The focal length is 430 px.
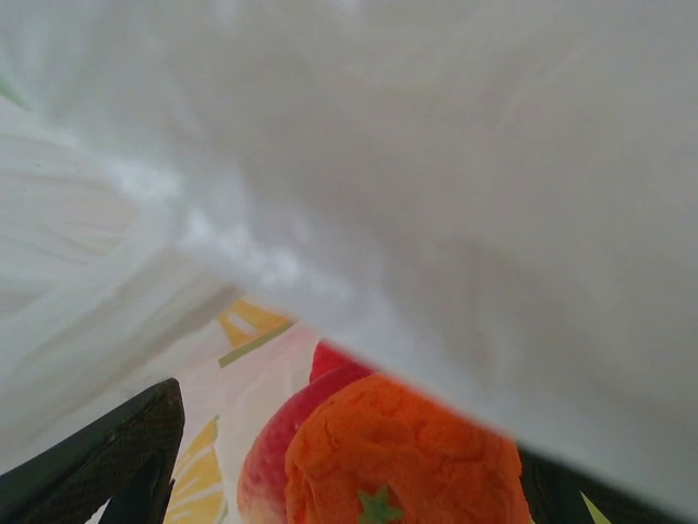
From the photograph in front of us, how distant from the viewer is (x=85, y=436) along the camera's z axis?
2.82 inches

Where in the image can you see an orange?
(404,463)

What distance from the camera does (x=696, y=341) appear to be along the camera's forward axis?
14.7 cm

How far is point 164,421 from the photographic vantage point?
3.27 inches

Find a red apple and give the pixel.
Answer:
(273, 459)

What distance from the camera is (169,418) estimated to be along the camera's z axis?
0.085 m

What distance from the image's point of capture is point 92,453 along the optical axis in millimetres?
67

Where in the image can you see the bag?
(436, 164)
